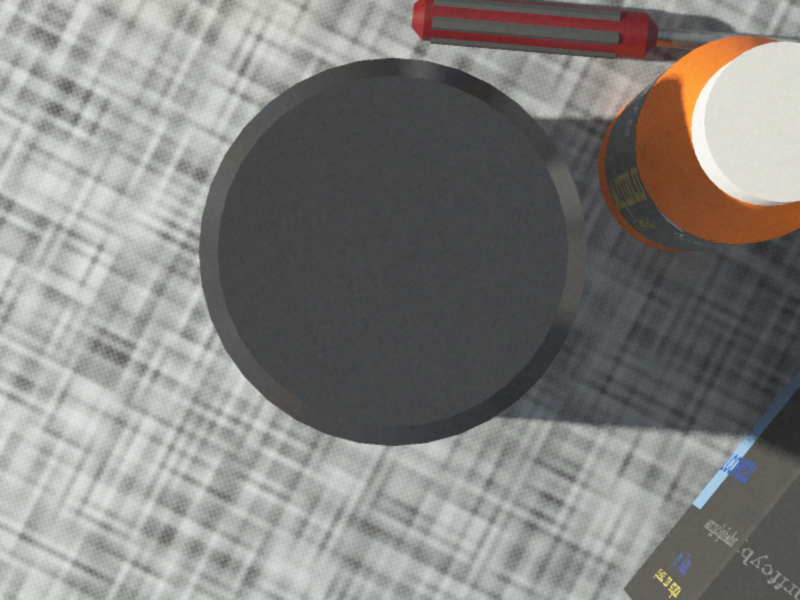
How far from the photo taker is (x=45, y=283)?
16.54 inches

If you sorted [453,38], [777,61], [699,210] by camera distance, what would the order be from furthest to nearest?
[453,38]
[699,210]
[777,61]

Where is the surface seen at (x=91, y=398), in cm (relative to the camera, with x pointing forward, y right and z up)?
(42.0, -7.9, -2.5)

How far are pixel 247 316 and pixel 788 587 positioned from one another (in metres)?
0.136

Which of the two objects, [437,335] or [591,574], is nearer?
[437,335]

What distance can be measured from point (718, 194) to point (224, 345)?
10.2cm

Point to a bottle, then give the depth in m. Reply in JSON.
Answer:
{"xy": [709, 149], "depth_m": 0.308}

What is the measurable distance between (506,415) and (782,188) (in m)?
0.130

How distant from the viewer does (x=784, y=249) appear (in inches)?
16.54

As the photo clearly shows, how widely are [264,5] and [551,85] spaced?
0.076 metres

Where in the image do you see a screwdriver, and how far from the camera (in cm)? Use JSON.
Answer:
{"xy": [553, 28], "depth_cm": 40.7}

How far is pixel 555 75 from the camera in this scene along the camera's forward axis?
1.378ft

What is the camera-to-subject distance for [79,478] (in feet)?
1.379

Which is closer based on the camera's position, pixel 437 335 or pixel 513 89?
pixel 437 335

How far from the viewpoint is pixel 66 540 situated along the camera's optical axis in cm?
42.0

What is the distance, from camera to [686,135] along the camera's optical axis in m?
0.326

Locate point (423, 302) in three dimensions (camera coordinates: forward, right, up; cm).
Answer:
(31.0, 0.4, 0.0)

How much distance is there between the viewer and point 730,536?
368 mm

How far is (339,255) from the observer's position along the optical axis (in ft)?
1.017
